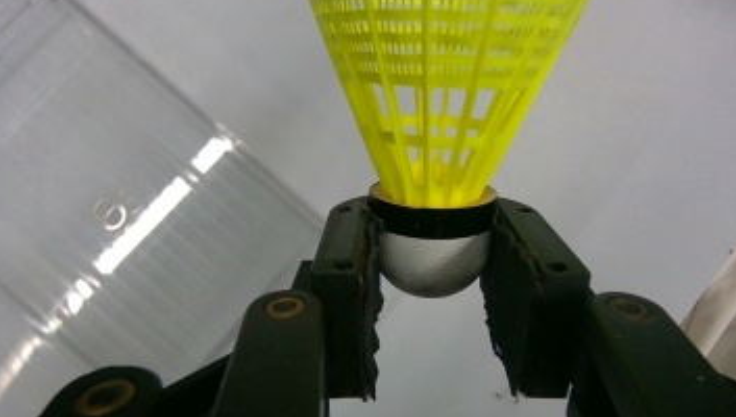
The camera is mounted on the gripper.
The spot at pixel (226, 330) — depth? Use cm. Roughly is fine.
About 27 centimeters
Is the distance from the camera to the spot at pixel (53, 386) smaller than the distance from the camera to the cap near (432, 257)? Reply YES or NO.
NO
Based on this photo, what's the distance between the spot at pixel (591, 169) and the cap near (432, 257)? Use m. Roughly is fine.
About 0.24 meters
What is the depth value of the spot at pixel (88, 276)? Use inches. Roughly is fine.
About 11 inches
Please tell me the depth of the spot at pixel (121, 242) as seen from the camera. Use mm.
About 270 millimeters
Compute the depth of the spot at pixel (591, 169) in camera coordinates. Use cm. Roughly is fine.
About 29 centimeters
